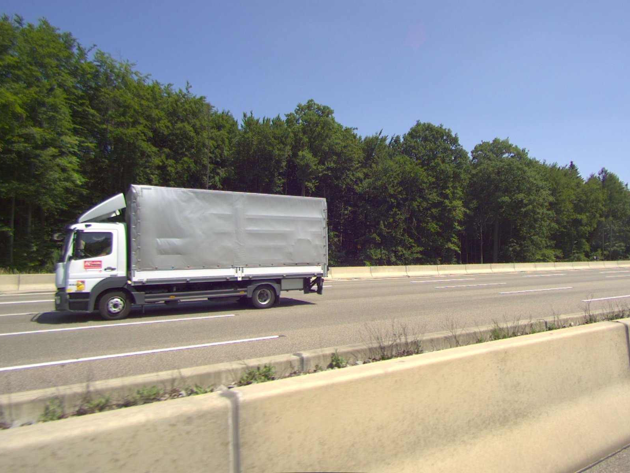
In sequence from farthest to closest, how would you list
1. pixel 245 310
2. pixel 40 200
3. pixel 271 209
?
pixel 40 200
pixel 271 209
pixel 245 310

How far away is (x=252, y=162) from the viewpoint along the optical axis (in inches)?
2395

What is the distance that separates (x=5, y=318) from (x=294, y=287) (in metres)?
7.86

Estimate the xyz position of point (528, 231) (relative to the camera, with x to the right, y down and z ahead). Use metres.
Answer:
(39.83, -0.85, 71.39)

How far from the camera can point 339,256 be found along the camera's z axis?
13856 millimetres

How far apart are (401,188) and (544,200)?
93.7ft

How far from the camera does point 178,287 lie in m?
11.3

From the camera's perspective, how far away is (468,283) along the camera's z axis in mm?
20307

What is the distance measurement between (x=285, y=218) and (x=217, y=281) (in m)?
2.91

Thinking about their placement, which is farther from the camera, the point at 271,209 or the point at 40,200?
the point at 40,200

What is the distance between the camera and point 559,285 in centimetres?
1840

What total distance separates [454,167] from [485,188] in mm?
11593

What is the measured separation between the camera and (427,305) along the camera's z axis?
39.4 ft

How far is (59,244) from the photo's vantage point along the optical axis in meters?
46.7

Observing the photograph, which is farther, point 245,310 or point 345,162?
point 345,162

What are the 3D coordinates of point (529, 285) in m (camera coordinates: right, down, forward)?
(10.74, 2.34, 19.11)

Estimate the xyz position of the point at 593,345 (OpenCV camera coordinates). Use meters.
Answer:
(2.26, 0.85, 3.08)

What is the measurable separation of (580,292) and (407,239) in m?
46.1

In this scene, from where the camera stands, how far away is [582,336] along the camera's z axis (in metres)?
3.03

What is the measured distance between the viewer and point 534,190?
62.3m

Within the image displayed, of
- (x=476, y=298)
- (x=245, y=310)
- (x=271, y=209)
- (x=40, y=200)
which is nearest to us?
(x=245, y=310)

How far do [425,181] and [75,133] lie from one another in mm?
47922
